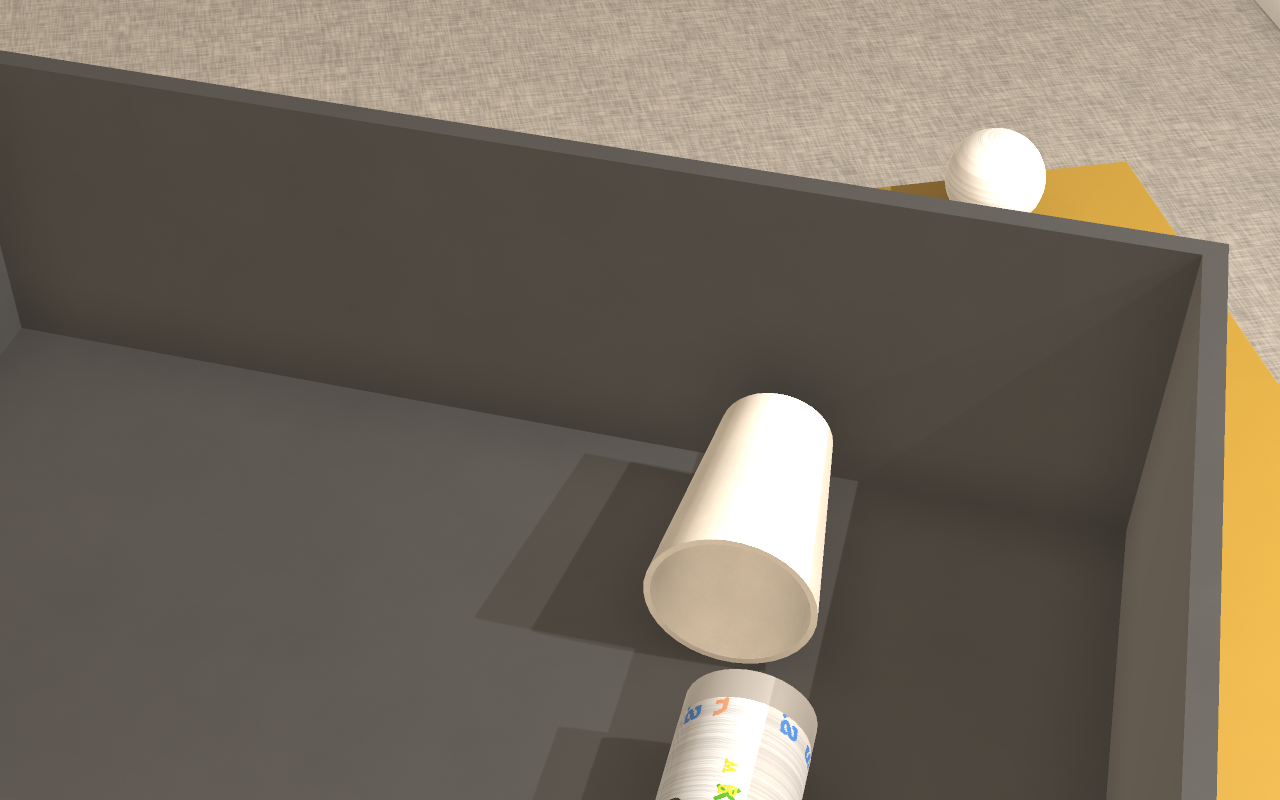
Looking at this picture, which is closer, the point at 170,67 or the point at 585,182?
the point at 585,182

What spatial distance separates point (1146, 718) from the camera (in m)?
0.711

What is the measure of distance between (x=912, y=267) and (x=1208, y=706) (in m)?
0.280

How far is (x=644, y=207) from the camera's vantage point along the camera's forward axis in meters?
0.854

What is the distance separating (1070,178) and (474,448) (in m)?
0.419

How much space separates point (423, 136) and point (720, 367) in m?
0.178

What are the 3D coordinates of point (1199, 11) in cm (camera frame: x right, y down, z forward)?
(81.5, -56.6, 276.2)

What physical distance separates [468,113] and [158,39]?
47.5 centimetres

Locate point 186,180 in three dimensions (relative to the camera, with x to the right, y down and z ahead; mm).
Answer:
(-218, -105, 910)

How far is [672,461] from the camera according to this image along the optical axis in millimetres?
941

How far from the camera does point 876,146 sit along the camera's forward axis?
2488mm

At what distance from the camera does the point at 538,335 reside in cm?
92.1

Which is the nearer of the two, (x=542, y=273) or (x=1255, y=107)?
(x=542, y=273)

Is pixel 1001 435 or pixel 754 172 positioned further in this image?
pixel 1001 435

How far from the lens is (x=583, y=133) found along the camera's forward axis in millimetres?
2496

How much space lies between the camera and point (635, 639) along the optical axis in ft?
2.803

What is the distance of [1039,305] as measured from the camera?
837mm
